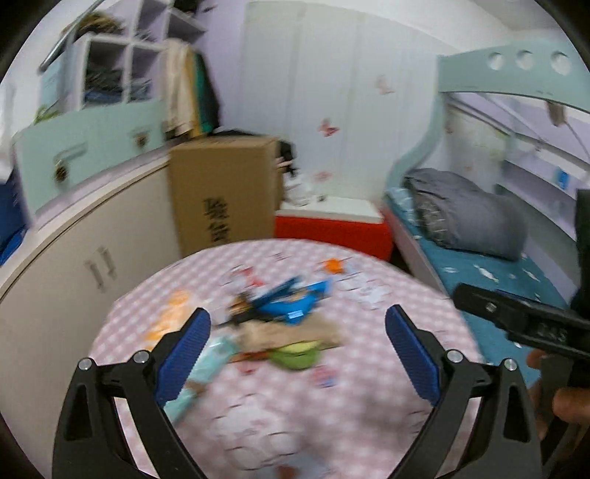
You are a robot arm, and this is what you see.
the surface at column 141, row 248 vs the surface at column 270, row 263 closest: surface at column 270, row 263
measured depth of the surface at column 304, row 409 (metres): 0.194
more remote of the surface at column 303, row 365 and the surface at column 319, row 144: surface at column 319, row 144
